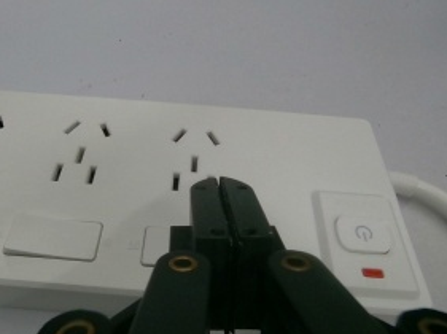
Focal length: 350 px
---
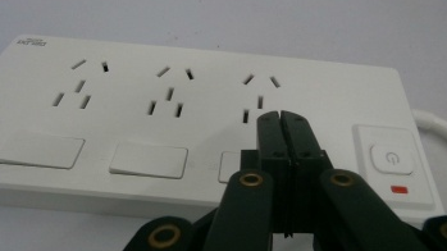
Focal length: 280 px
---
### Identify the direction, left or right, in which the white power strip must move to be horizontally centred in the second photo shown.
Right

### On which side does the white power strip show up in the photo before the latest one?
Left

